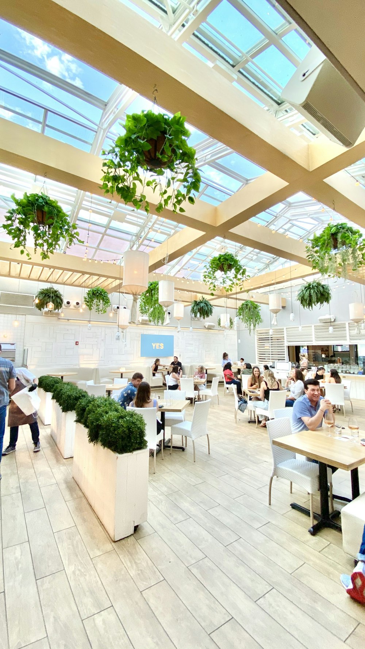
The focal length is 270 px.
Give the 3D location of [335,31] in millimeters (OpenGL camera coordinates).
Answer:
(625, 1194, -1092)

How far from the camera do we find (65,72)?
316 cm

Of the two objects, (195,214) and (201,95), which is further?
(195,214)

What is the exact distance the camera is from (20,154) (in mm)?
2779

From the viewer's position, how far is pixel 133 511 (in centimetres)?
241

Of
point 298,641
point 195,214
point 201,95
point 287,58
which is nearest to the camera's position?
point 298,641

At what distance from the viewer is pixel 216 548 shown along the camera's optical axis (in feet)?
7.29

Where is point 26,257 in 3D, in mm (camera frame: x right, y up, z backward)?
(-3381, 1459, -5812)

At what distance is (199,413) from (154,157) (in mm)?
3312

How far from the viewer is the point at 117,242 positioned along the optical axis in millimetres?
7441

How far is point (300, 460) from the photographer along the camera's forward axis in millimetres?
3023

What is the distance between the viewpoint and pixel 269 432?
2.88 m

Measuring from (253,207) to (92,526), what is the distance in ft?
13.4

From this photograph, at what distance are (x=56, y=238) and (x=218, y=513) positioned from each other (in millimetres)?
3430

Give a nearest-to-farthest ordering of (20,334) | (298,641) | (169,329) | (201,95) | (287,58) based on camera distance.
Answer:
(298,641), (201,95), (287,58), (20,334), (169,329)

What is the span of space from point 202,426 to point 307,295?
3.87 meters

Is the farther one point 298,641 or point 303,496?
point 303,496

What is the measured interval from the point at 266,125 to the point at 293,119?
1.80 metres

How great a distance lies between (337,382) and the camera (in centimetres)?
712

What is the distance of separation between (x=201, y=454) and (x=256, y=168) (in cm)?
503

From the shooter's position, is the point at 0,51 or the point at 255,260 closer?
the point at 0,51

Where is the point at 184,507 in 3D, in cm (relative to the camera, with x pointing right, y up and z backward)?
(2, -192, -282)

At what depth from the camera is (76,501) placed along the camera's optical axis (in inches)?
115
